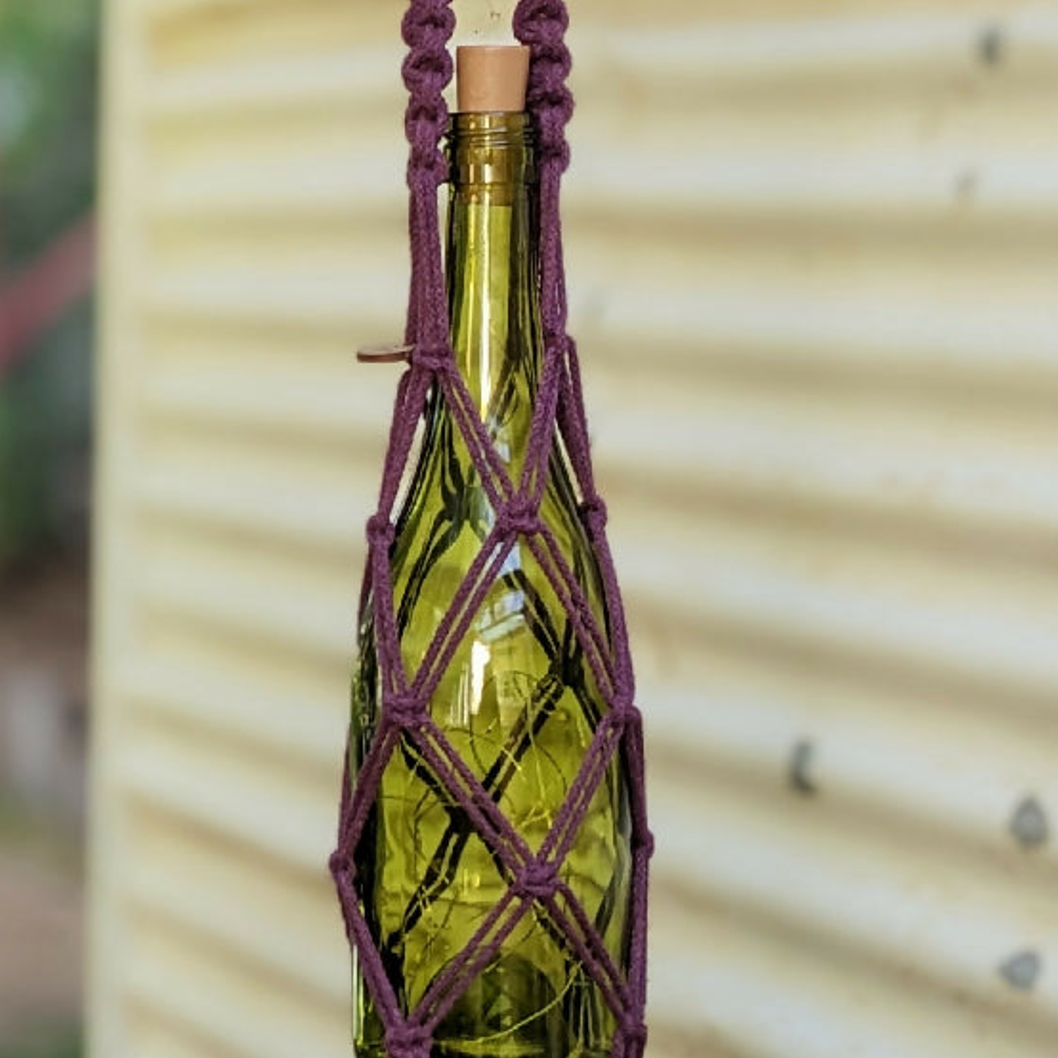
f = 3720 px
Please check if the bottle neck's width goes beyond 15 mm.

Yep

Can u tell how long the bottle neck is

~98 mm

